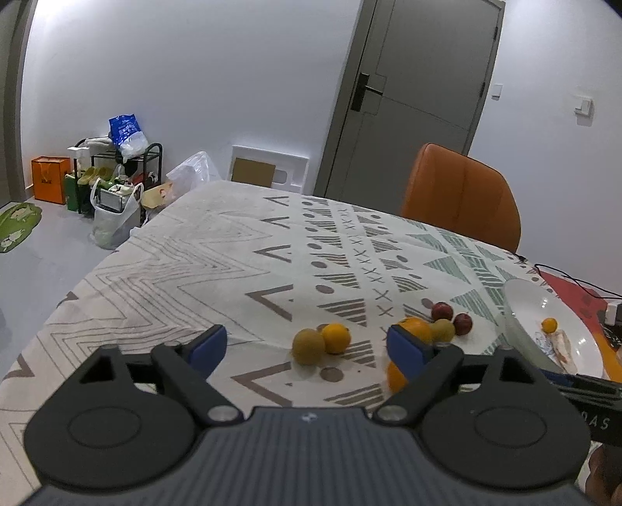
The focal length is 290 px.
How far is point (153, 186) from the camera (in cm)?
157.4
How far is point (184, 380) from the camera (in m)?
0.07
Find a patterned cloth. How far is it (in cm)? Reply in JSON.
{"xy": [268, 264], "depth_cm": 30.7}
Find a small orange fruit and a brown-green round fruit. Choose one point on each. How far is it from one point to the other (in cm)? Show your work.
Small orange fruit: pixel (335, 334), depth ≈ 22.3 cm
Brown-green round fruit: pixel (307, 346), depth ≈ 20.7 cm
Gap across the image ≈ 2.3 cm
Depth gap = 22.3 - 20.7 = 1.6 cm
Total distance = √(gap across the image² + depth gap²) = √(2.3² + 1.6²) = 2.8 cm
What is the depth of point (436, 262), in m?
0.41
